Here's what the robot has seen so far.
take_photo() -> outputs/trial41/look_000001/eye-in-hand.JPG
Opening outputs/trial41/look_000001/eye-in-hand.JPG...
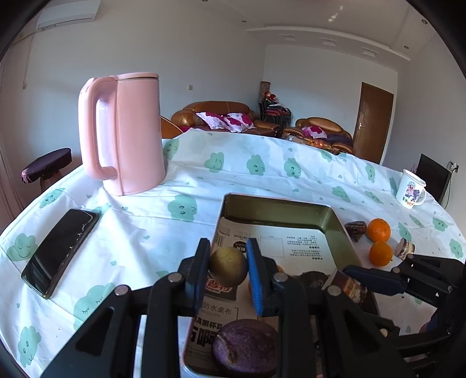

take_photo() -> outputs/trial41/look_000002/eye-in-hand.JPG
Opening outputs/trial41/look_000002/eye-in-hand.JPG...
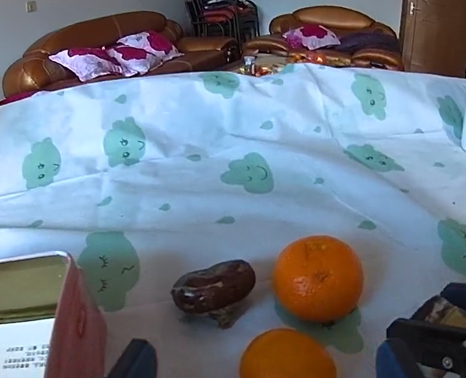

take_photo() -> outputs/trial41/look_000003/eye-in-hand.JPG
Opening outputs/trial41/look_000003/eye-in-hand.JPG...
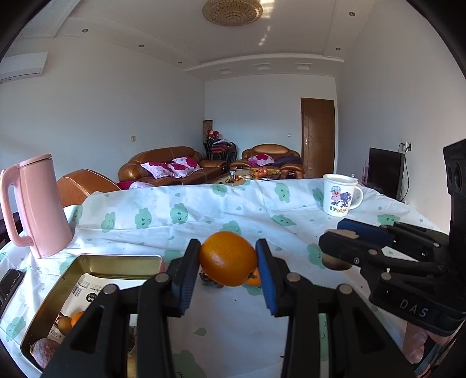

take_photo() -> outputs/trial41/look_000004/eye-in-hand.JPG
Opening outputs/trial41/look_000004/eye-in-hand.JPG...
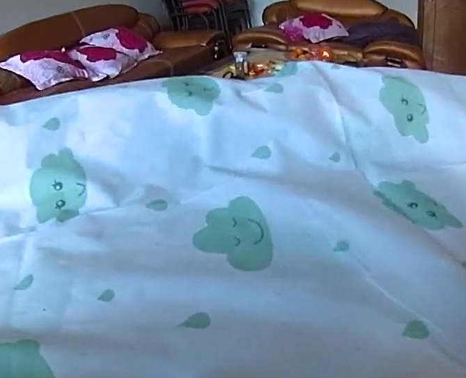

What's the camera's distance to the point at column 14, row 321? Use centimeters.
18.6 cm.
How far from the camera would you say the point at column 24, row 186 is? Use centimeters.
28.5 cm.
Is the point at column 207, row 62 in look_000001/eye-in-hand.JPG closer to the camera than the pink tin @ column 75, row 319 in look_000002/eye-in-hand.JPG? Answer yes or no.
No.
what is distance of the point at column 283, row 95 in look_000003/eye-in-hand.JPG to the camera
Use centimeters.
378.6 cm.
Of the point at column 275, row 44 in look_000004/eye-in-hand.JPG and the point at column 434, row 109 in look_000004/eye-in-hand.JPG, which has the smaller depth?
The point at column 434, row 109 in look_000004/eye-in-hand.JPG.
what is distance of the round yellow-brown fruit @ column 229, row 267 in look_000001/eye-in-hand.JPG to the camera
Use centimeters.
10.0 cm.
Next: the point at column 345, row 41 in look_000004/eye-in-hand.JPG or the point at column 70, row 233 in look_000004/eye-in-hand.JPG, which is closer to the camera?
The point at column 70, row 233 in look_000004/eye-in-hand.JPG.
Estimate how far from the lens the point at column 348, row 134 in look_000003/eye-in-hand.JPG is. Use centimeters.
300.2 cm.
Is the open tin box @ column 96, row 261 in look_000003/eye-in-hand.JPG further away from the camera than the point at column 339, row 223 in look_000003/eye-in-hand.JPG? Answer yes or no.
Yes.
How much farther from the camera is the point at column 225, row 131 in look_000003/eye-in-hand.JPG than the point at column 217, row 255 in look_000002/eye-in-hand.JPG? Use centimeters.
432.1 cm.
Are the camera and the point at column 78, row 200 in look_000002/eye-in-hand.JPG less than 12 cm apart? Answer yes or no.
No.
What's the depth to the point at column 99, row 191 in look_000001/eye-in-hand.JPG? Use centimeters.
28.5 cm.
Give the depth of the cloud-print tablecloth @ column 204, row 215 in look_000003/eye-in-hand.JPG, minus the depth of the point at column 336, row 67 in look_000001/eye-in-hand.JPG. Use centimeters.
-233.8 cm.
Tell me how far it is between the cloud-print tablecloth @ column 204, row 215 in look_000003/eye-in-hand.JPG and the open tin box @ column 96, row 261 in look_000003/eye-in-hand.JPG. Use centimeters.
27.1 cm.
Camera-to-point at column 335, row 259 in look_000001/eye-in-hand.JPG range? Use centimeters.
18.5 cm.
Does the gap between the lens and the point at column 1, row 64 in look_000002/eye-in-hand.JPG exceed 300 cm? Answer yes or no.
No.
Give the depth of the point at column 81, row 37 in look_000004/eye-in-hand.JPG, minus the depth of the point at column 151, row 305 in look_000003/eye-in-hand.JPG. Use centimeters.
277.6 cm.
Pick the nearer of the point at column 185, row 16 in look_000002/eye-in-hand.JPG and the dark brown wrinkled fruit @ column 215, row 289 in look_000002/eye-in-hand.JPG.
The dark brown wrinkled fruit @ column 215, row 289 in look_000002/eye-in-hand.JPG.
